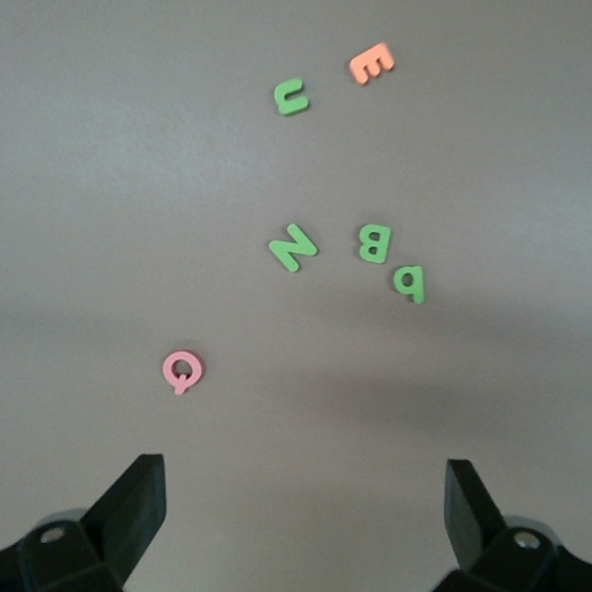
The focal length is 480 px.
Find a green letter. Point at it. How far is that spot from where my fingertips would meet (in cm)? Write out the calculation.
Where the fingertips would meet: pixel (305, 482), depth ~ 16.4 cm
Green letter: pixel (374, 234), depth ~ 40.8 cm
Forward = object depth - fingertip depth = 40.8 - 16.4 = 24.4 cm
Right of the fingertips ~ 4.3 cm
Down from the fingertips ~ -11.9 cm
Straight-line distance = sqrt(forward**2 + right**2 + down**2) = sqrt(24.4**2 + 4.3**2 + (-11.9)**2) = 27.5 cm
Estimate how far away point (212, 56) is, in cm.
37.9
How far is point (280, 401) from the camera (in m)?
0.428
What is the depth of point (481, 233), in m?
0.412
